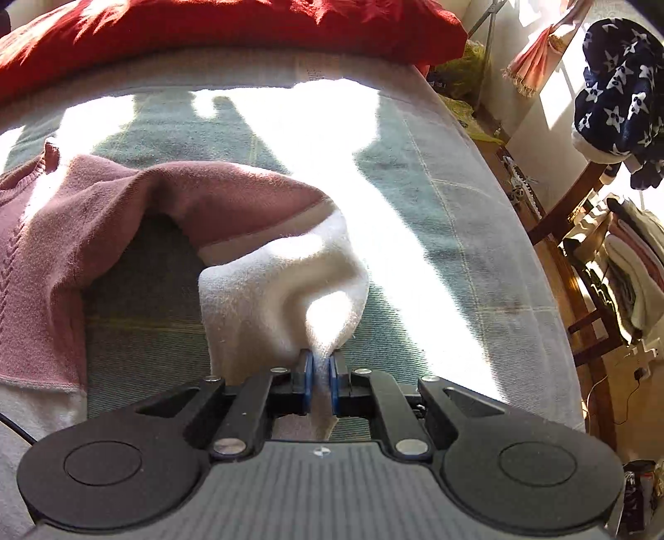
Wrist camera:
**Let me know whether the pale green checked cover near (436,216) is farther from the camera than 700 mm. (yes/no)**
no

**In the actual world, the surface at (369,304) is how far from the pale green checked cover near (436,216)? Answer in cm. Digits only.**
12.3

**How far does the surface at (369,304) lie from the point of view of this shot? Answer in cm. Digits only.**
22.1

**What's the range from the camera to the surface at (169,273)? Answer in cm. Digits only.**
20.3

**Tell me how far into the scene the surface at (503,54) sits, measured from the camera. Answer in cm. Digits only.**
119.2

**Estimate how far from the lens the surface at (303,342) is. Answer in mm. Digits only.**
139

